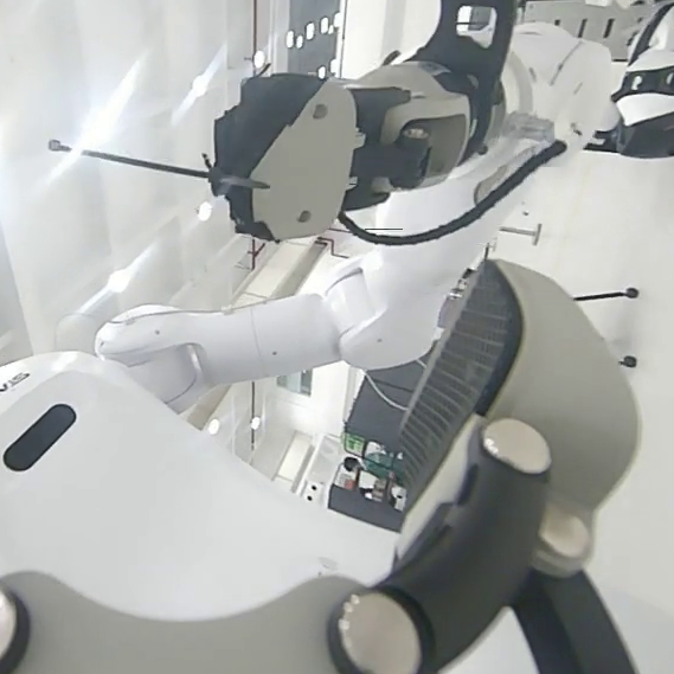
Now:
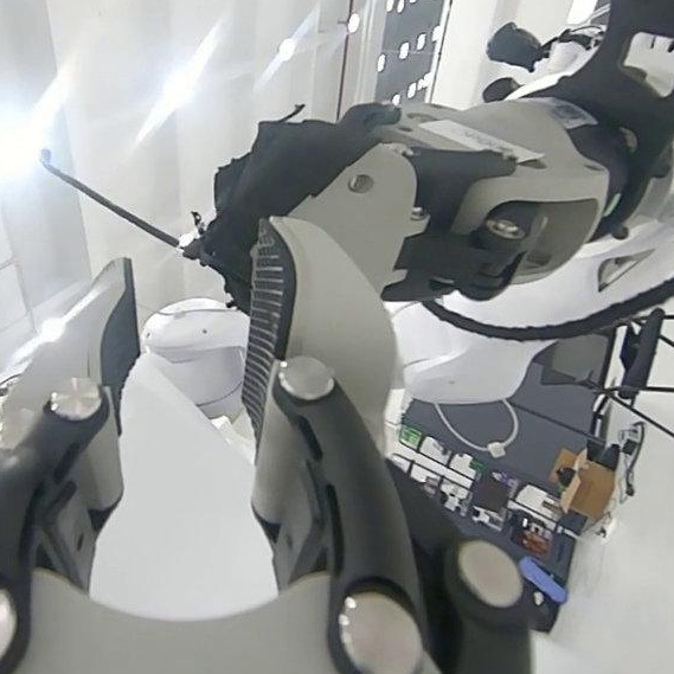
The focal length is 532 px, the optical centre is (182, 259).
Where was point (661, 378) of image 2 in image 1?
hidden
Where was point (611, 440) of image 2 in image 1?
hidden
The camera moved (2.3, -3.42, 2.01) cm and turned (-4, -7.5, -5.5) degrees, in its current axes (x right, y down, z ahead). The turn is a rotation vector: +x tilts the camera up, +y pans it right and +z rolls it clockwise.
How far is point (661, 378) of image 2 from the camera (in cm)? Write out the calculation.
In image 1: hidden, so can't triangulate
Depth by eye ≈ 312.4 cm
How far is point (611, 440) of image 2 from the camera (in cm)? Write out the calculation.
In image 1: hidden, so can't triangulate
Depth by eye ≈ 363.3 cm
